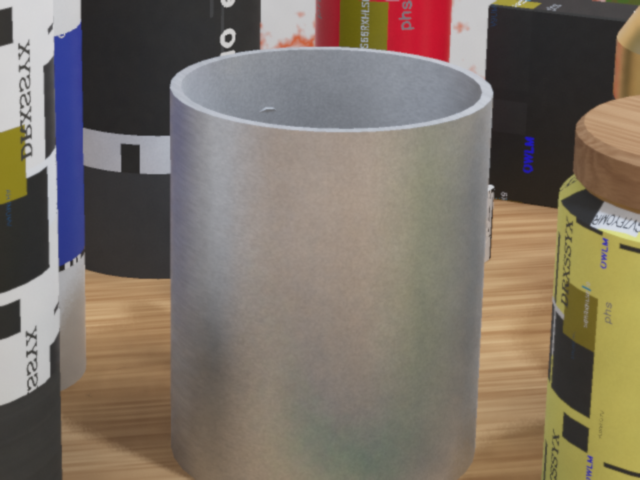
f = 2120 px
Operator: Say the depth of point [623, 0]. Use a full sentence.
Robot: The camera sees point [623, 0] at a depth of 106.5 inches.
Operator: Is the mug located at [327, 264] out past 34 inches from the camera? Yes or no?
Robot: No
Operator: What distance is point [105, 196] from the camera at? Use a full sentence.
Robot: Point [105, 196] lies at roughly 30.0 inches from the camera.
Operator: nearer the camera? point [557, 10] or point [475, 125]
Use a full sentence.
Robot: Depth-wise, of point [557, 10] and point [475, 125], the nearer is point [475, 125].
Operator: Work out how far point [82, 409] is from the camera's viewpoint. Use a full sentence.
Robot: Point [82, 409] sits 25.9 inches from the camera.
